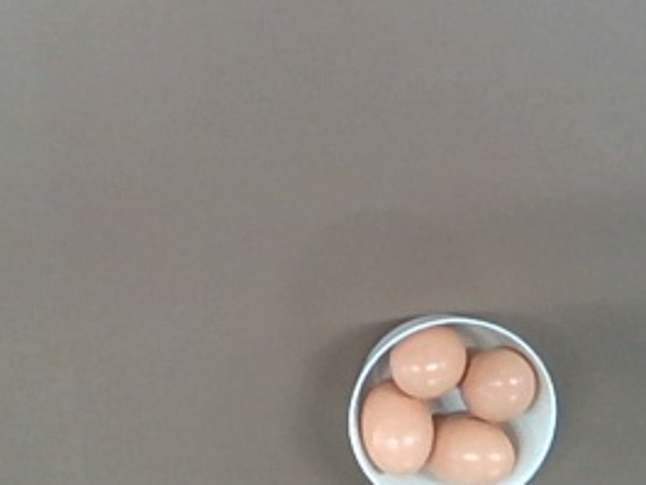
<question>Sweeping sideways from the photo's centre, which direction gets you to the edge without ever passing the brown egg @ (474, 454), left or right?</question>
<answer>left</answer>
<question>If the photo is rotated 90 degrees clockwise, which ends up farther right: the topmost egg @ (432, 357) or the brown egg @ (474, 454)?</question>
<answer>the topmost egg</answer>
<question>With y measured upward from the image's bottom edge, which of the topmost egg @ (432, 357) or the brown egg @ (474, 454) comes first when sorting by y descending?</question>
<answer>the topmost egg</answer>
